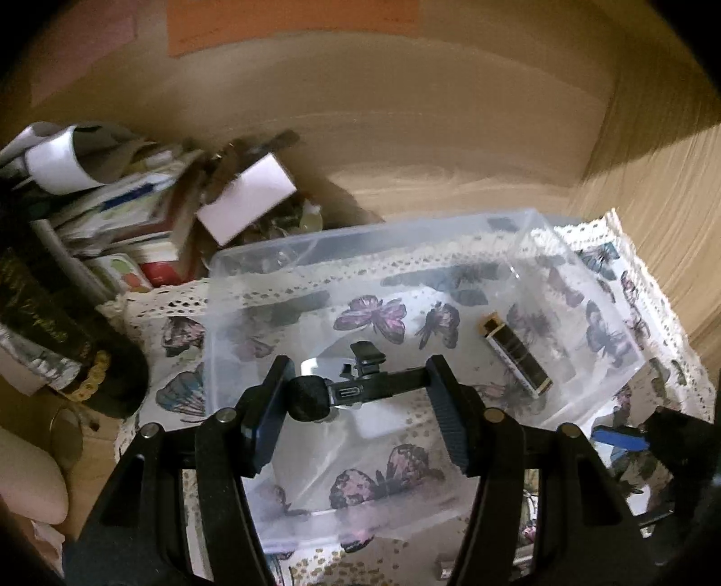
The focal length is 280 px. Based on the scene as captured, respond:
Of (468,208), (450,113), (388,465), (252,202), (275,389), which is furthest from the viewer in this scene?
(468,208)

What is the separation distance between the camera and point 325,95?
192mm

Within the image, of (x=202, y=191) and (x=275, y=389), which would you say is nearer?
(x=275, y=389)

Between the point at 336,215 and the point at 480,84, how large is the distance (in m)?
0.212

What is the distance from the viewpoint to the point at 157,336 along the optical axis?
180 millimetres

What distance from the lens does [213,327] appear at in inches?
4.85

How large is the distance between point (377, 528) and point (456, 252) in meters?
0.245

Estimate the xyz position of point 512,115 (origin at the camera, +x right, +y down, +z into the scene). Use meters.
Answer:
(0.170, -0.197, 0.230)

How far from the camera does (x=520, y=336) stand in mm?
210

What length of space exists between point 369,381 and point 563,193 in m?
0.437

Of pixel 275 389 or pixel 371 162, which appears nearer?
pixel 275 389

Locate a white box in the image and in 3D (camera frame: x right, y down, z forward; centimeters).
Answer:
(248,198), at (-7.9, -6.5, 17.6)

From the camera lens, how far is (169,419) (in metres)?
0.147

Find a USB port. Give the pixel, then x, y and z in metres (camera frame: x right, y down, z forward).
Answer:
(347, 390), at (-0.005, 0.038, 0.100)

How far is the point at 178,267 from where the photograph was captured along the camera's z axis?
0.536 ft

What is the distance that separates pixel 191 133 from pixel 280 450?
0.854 feet

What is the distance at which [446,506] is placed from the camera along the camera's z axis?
129 mm

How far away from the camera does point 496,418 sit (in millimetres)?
68

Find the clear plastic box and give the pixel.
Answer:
[586,288]

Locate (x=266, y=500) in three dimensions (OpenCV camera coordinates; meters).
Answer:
(-0.058, 0.129, 0.127)
